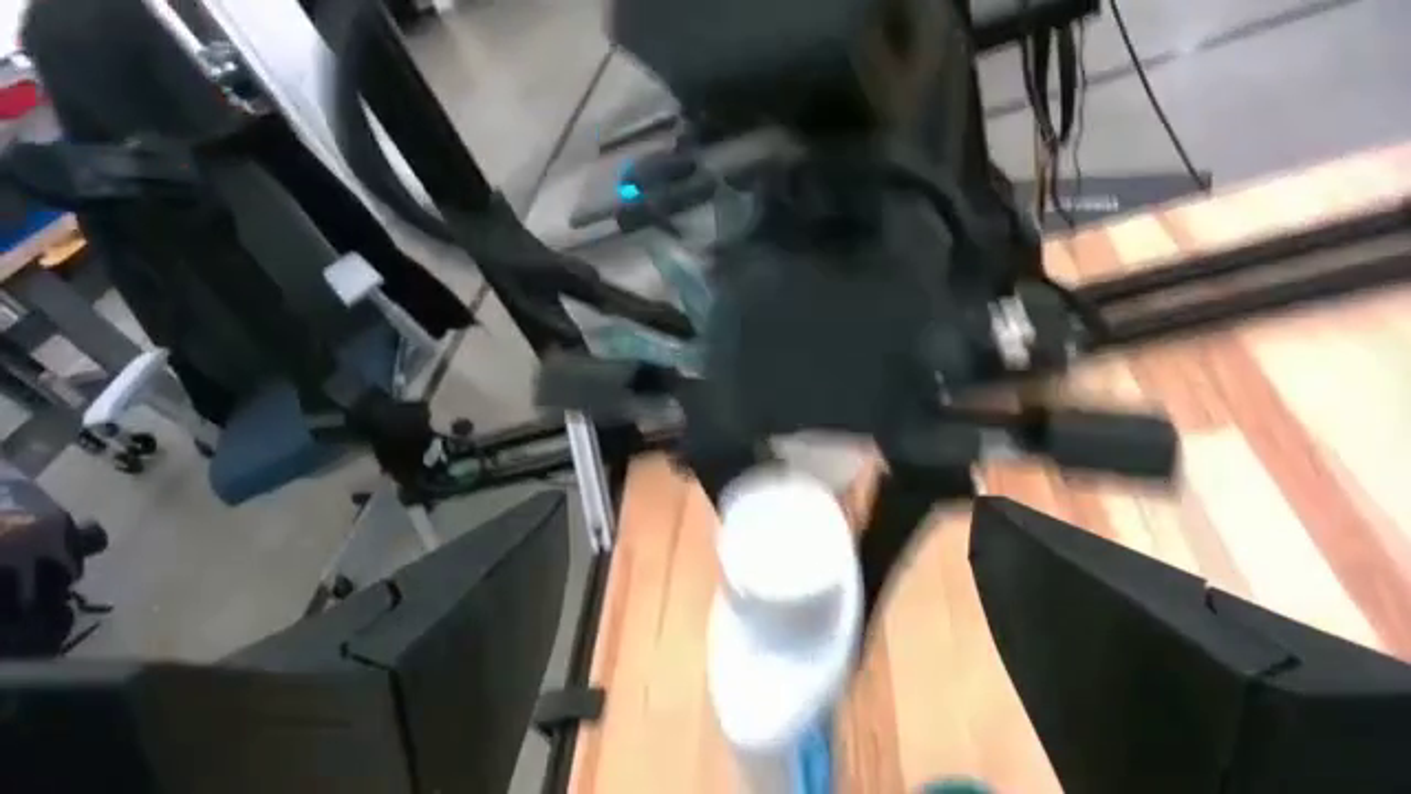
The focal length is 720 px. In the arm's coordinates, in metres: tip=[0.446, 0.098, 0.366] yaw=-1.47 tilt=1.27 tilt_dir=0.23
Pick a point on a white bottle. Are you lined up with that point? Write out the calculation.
White bottle: pixel (785, 596)
Going straight down, the gripper lands: below the picture
Error right in the picture ≈ -0.010 m
Error up in the picture ≈ 0.015 m
Picture right, in the arm's axes = (cos(yaw), sin(yaw)) = (cos(-1.47), sin(-1.47)) = (0.101, -0.995)
Picture up, in the arm's axes = (-sin(yaw), cos(yaw)) = (0.995, 0.101)
Move = error right × picture right + error up × picture up = -0.010 × (0.101, -0.995) + 0.015 × (0.995, 0.101) = (0.014, 0.011) m
New position = tip + move = (0.446, 0.098) + (0.014, 0.011) = (0.460, 0.109) m
Length of the move = √(0.014² + 0.011²) = 0.018 m
Lined up (within 0.02 m)? 0.018 < 0.02, so yes
